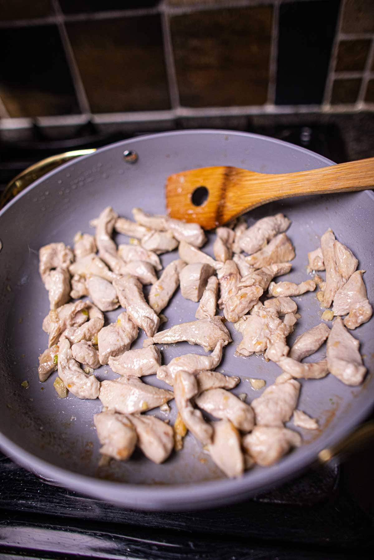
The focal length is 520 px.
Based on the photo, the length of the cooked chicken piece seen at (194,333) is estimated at 6.0 cm.
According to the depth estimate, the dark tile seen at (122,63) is 50.6 cm from the camera.
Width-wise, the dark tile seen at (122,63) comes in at 10.6 cm.
